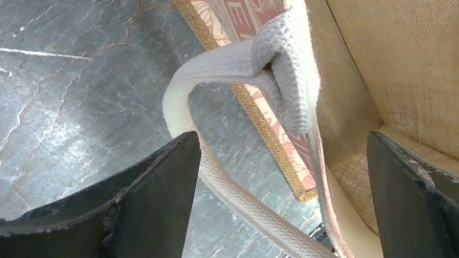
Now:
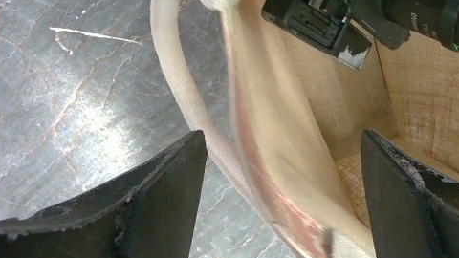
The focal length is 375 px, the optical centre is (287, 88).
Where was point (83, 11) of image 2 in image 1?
[21, 28]
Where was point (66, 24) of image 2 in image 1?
[2, 43]
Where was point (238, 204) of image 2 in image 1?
[206, 216]
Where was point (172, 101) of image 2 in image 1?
[129, 118]
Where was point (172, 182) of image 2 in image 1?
on the gripper
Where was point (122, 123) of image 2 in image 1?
[75, 145]
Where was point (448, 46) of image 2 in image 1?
moved
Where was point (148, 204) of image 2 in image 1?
on the gripper
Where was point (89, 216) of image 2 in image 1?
on the gripper
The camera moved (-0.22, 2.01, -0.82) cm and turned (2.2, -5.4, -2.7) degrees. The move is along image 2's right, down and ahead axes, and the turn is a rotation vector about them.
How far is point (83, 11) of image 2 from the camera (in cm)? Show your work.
Same point in image 1: (21, 28)
Lens distortion: small
With the camera's turn undone = (21, 28) rotated by (-2.2, 5.4, 2.7) degrees = (75, 35)
Shift in y = 35 - 11 = 24 px
Pixels from centre = 35 - 88 = -53 px
Depth = (focal length × move down - pixels from centre × move ahead) / shift = (375 × 2.01 - (-53) × (-0.82)) / 24 = (753.75 - 43.46) / 24 = 710.29 / 24 = 29.6 cm
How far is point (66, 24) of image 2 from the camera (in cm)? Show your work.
Same point in image 1: (2, 43)
Lens distortion: small
With the camera's turn undone = (2, 43) rotated by (-2.2, 5.4, 2.7) degrees = (57, 48)
Shift in y = 48 - 24 = 24 px
Pixels from centre = 48 - 88 = -40 px
Depth = (focal length × move down - pixels from centre × move ahead) / shift = (375 × 2.01 - (-40) × (-0.82)) / 24 = (753.75 - 32.8) / 24 = 720.95 / 24 = 30.0 cm
